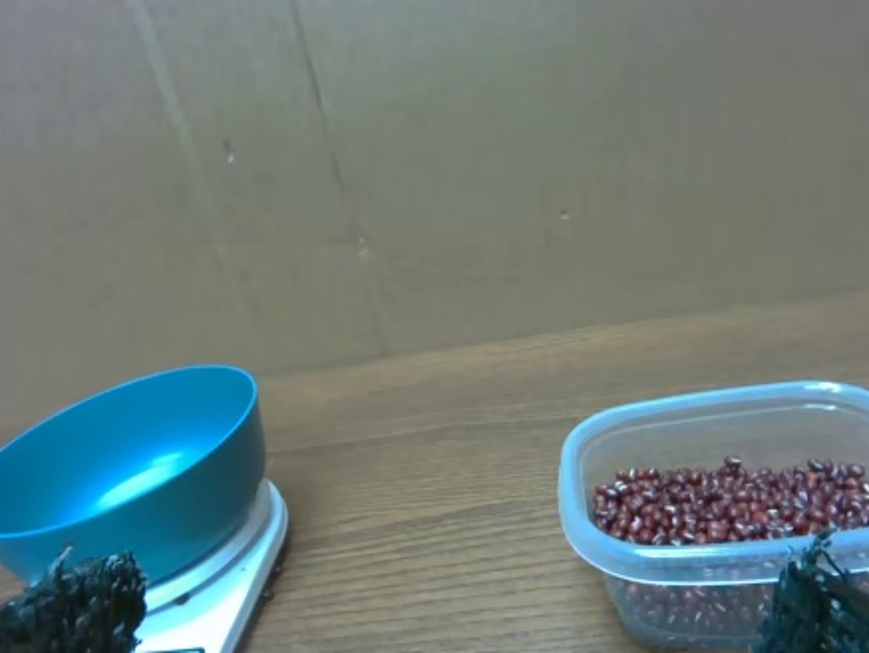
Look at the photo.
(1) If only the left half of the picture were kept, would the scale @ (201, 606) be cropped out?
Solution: no
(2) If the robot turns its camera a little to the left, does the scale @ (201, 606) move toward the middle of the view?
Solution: yes
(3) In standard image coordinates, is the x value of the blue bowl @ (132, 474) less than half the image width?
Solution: yes
